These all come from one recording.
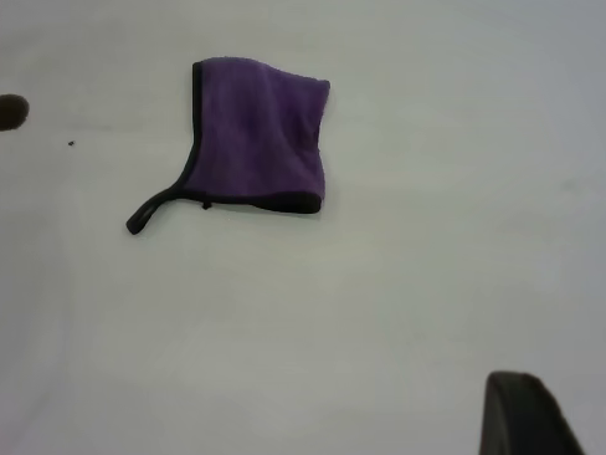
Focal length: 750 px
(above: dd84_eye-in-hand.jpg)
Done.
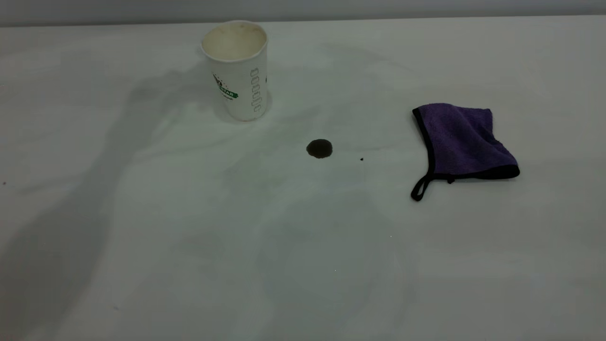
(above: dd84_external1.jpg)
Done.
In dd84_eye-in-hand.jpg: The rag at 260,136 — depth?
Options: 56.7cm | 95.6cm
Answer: 56.7cm
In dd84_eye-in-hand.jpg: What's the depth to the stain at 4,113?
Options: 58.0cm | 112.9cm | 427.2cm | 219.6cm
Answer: 58.0cm
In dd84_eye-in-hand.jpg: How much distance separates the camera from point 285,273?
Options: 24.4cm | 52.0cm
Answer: 52.0cm
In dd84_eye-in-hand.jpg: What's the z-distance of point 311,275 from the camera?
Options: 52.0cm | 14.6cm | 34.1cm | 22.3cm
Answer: 52.0cm
